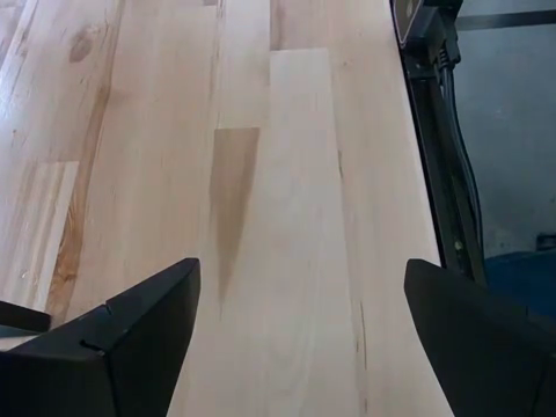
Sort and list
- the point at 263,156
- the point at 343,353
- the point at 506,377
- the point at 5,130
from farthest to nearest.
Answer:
the point at 5,130 > the point at 263,156 > the point at 343,353 > the point at 506,377

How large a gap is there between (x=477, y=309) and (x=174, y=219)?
18.9 cm

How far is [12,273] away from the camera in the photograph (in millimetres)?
224

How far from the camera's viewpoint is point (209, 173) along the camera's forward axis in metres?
0.24

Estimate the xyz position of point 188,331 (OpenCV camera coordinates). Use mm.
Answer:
(-23, 32, 95)

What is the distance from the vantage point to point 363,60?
0.904ft

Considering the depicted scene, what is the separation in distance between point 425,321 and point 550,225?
120.2 cm

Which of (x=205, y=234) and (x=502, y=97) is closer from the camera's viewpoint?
(x=205, y=234)

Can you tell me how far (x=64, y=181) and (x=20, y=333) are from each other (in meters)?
0.10

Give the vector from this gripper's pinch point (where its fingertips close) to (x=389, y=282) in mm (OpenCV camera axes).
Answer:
(53, 21, 98)

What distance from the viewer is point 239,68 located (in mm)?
280

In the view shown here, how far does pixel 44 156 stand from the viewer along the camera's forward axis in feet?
0.85

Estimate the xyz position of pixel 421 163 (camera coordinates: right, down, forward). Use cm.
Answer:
(9.0, -2.8, 23.7)

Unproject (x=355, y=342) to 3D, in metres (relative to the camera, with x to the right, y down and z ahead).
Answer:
(0.040, 0.070, 0.196)

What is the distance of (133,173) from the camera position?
248 millimetres

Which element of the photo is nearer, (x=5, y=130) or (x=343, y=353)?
(x=343, y=353)

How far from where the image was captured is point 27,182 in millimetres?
251

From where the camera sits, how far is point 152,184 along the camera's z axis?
9.60 inches

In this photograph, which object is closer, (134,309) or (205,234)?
(134,309)

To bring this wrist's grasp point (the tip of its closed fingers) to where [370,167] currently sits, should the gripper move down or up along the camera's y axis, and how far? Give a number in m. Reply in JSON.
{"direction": "up", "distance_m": 0.046}

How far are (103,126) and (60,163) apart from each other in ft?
0.13

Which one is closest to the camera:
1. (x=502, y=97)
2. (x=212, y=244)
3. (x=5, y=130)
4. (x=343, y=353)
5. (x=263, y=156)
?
(x=343, y=353)

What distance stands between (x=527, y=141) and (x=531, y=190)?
17.4 cm

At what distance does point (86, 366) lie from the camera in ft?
0.17

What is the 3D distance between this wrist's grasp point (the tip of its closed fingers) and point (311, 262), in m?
0.11

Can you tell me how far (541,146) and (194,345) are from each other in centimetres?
131.3

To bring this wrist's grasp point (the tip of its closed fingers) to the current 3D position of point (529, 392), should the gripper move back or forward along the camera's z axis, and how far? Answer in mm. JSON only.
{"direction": "back", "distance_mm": 47}
